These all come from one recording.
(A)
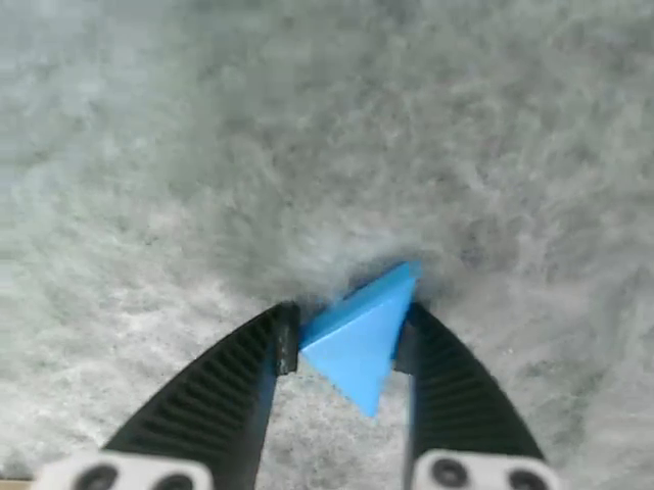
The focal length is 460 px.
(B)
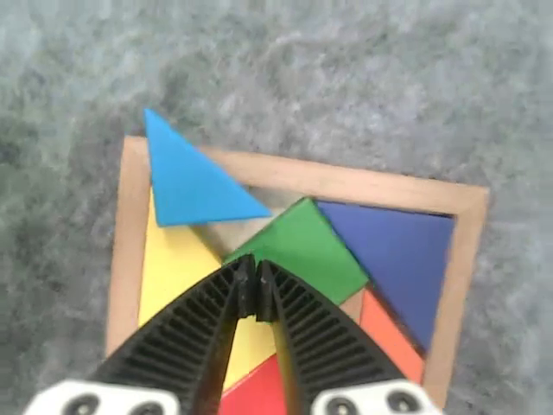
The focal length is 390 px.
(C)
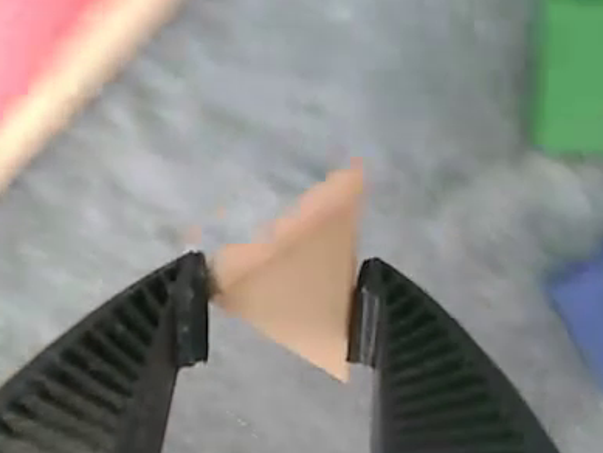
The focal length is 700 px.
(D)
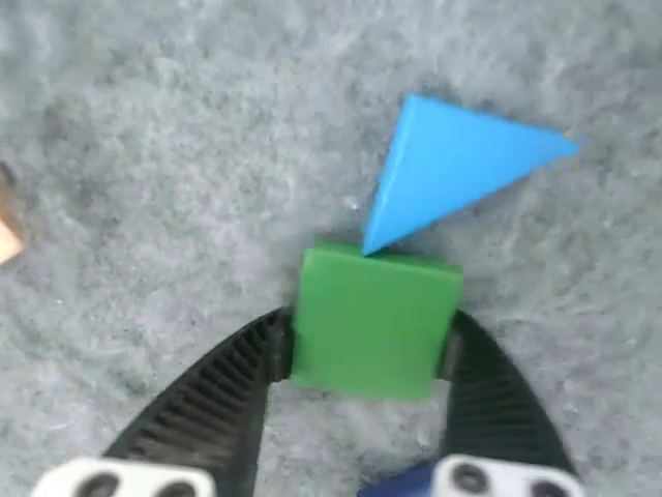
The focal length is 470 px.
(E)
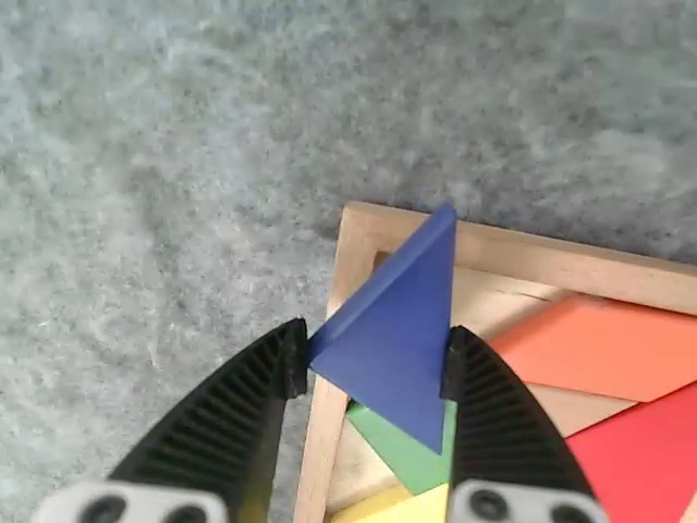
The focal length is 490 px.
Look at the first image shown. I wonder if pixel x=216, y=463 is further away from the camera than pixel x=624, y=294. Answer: No.
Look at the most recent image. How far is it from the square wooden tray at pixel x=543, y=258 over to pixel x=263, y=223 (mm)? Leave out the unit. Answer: 75
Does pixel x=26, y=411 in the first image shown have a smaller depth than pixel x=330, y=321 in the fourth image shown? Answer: No.
